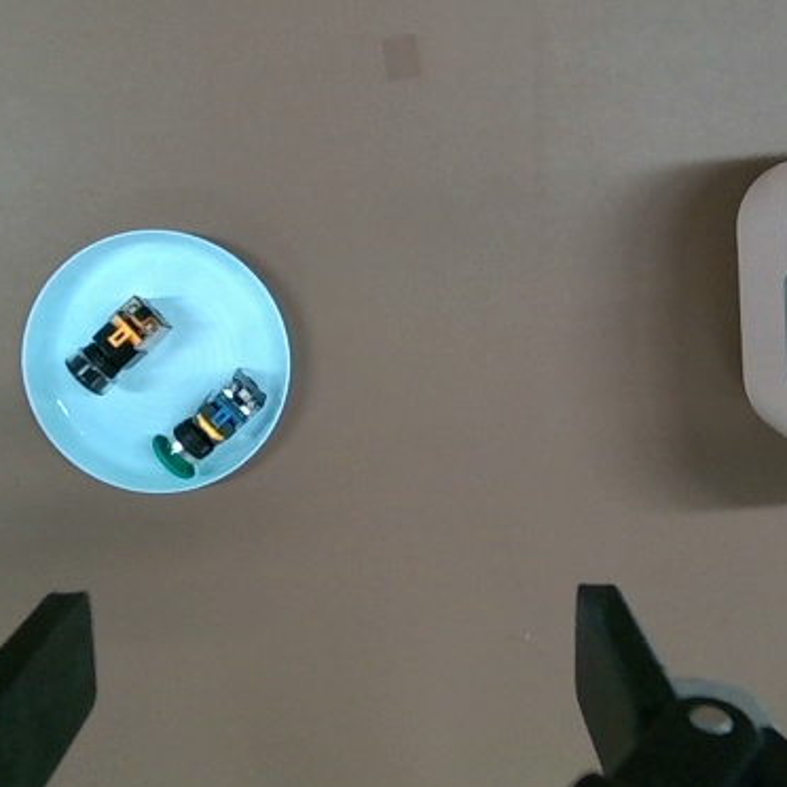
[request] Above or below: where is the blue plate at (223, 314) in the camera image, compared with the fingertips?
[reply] Above
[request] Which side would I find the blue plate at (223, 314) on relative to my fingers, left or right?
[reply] Left
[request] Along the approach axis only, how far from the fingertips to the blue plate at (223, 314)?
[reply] 0.428 m
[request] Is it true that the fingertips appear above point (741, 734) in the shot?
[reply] Yes
